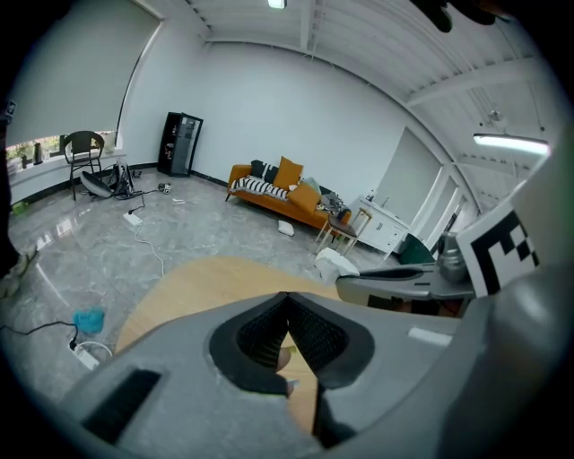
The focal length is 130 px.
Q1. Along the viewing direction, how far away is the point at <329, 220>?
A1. Close to 144.9 centimetres.

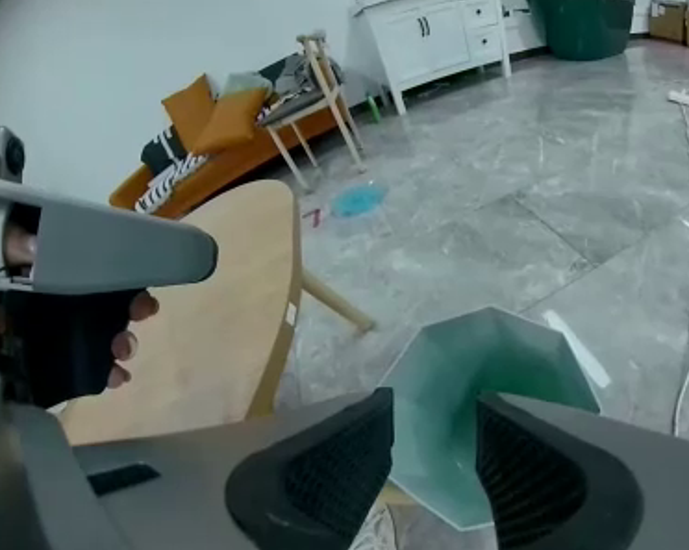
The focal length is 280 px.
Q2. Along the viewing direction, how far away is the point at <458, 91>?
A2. Close to 166.7 centimetres.

